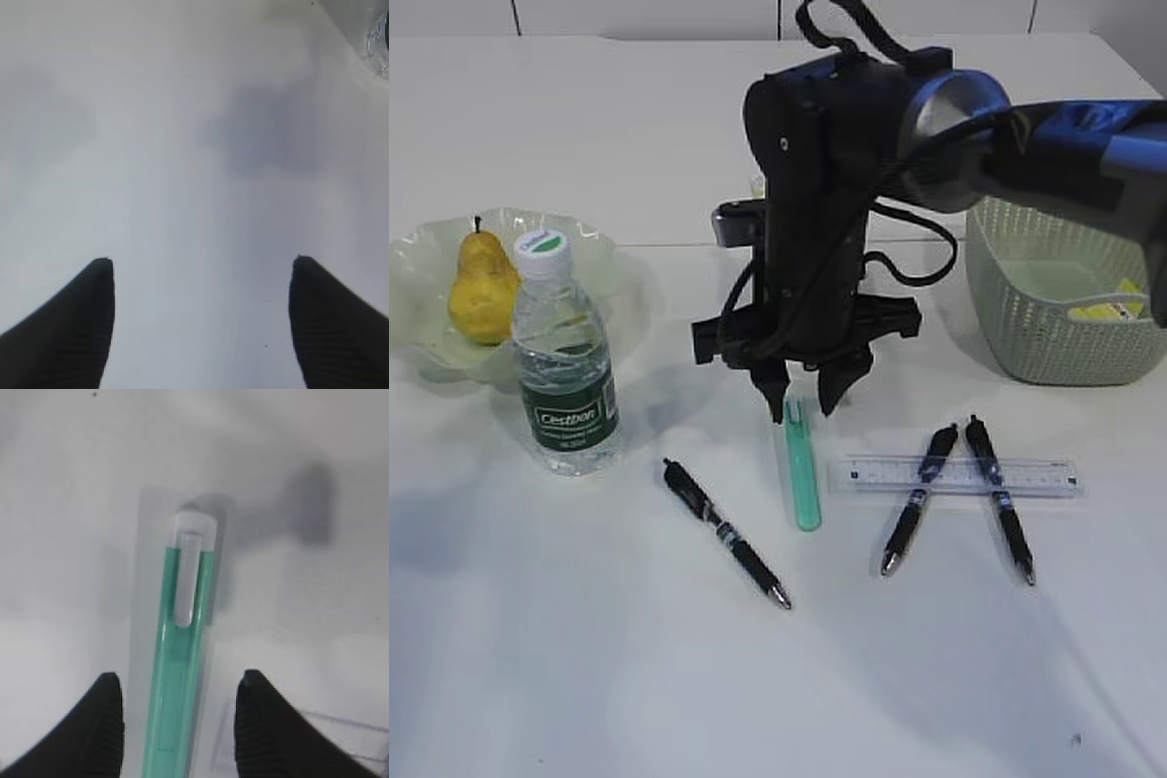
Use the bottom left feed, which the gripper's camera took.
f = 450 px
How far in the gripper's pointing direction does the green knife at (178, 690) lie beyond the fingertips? 24 millimetres
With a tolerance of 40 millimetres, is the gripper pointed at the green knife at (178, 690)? Yes
